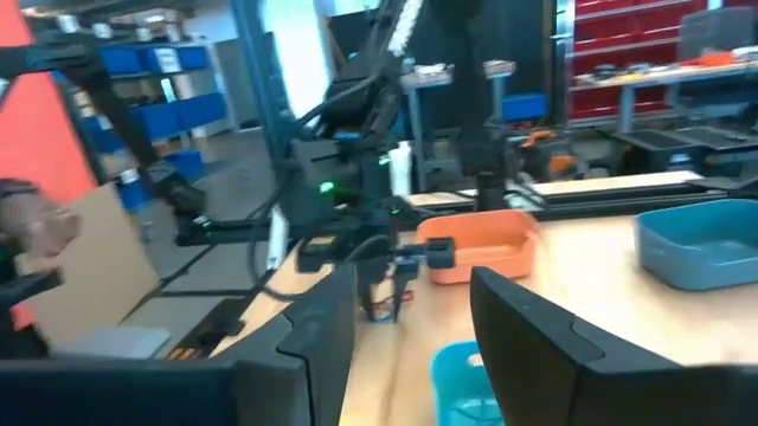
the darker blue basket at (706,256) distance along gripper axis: 11 inches
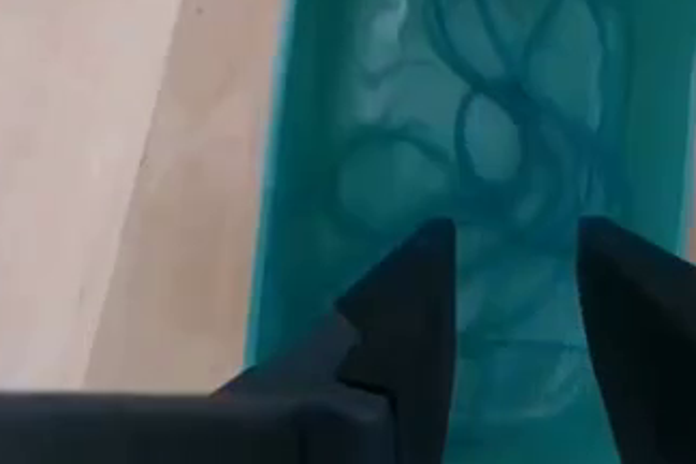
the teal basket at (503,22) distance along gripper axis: 4 inches
